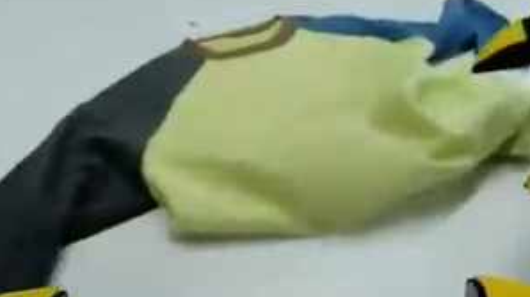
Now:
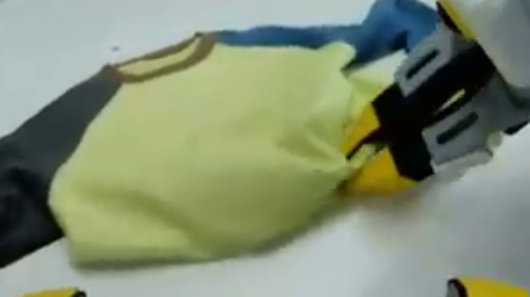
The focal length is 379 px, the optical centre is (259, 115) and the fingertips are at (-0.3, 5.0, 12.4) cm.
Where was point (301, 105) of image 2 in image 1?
[395, 96]
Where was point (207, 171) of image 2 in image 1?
[302, 151]
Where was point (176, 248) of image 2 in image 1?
[278, 223]
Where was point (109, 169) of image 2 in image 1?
[200, 143]
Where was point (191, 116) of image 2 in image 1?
[280, 97]
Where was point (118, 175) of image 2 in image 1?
[211, 149]
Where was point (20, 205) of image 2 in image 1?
[104, 174]
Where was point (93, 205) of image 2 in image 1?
[187, 178]
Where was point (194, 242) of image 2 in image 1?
[295, 219]
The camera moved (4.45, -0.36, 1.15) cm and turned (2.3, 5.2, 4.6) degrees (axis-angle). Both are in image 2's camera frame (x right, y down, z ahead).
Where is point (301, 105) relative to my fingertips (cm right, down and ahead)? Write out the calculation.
Same point in image 1: (395, 96)
Lens distortion: too large to triangulate
Depth ≈ 27.0 cm
Right of the camera = (x - centre x) × depth / focal length = (301 - 259) × 27.0 / 379 = 3.0 cm
Down from the camera = (y - centre y) × depth / focal length = (105 - 115) × 27.0 / 379 = -0.7 cm
From the fingertips = (right, down, depth) - fingertips = (3.0, -0.7, 27.0) - (-0.3, 5.0, 12.4) = (3.3, -5.7, 14.6) cm
Would the fingertips close on that exact spot? no
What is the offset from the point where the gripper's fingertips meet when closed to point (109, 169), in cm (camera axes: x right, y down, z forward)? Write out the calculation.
Same point in image 1: (200, 143)
Lens distortion: too large to triangulate
Depth ≈ 24.3 cm
Right of the camera ≈ -10.2 cm
Down from the camera ≈ 3.7 cm
From the fingertips = (right, down, depth) - fingertips = (-10.2, 3.7, 24.3) - (-0.3, 5.0, 12.4) = (-9.9, -1.3, 11.9) cm
Would the fingertips close on that exact spot? no
